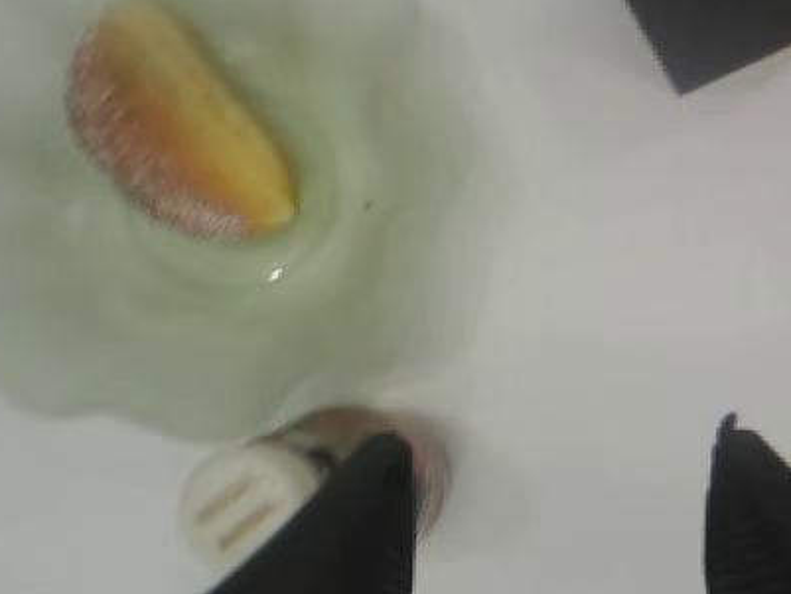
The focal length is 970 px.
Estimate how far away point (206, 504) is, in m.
0.232
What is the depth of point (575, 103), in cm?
42.0
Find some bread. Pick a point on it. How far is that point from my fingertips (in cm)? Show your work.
Where the fingertips would meet: at (560, 502), depth ≈ 12.0 cm
Bread: at (156, 115), depth ≈ 36.1 cm
Forward = object depth − fingertip depth = 36.1 − 12.0 = 24.1 cm
Right of the fingertips ≈ -14.5 cm
Down from the fingertips ≈ -8.0 cm
Distance = √(forward² + right² + down²) = √(24.1² + (-14.5)² + (-8.0)²) = 29.2 cm
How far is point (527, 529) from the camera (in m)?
0.387
